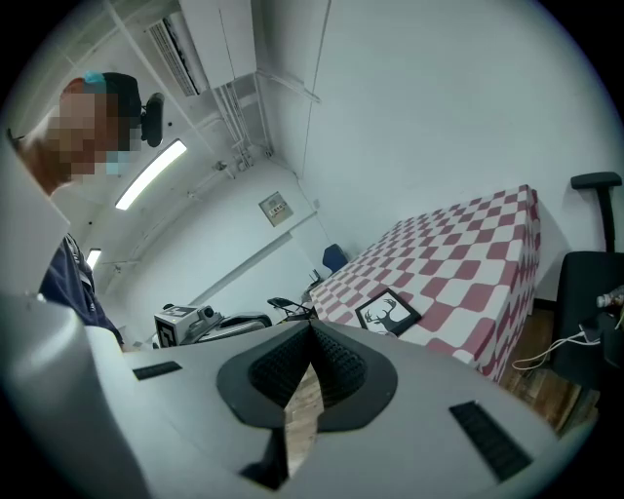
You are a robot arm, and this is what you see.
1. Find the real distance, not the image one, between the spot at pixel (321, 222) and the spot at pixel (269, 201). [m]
1.09
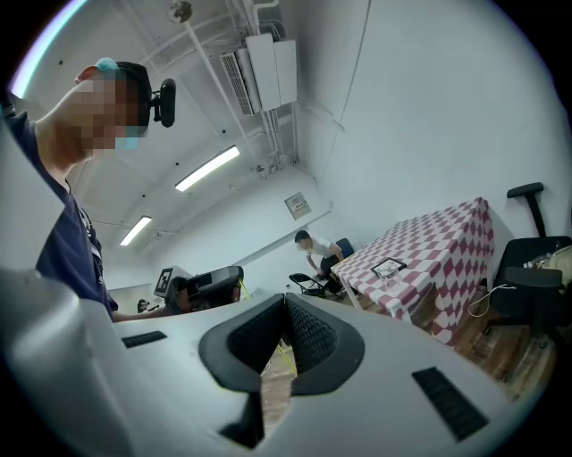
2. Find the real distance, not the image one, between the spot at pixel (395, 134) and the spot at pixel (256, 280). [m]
3.46
